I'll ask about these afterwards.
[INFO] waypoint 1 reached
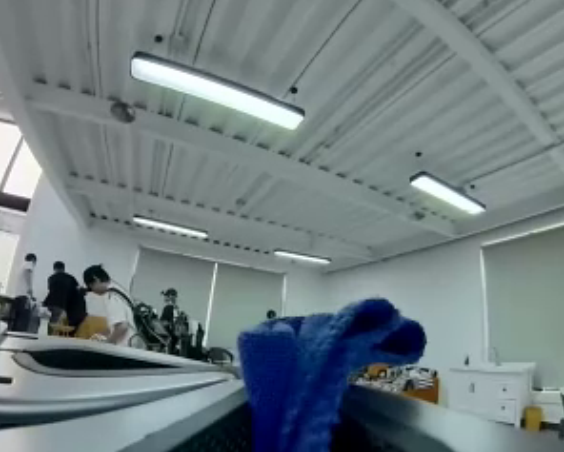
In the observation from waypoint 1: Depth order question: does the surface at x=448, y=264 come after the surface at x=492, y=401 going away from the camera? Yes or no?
Yes.
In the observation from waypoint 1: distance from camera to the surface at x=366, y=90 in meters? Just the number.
2.05
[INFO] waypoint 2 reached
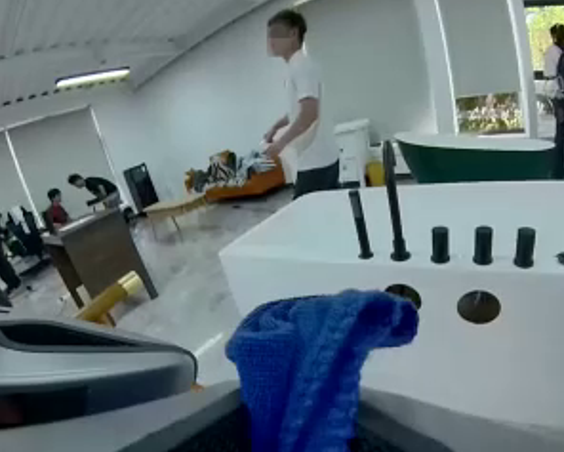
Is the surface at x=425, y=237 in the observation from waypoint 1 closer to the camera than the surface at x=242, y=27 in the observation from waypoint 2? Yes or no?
No.
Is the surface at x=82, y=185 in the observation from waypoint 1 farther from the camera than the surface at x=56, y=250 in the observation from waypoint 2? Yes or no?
Yes.
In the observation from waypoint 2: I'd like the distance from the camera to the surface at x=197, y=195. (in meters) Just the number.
3.54
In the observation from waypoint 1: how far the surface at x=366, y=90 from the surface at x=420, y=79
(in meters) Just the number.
0.40
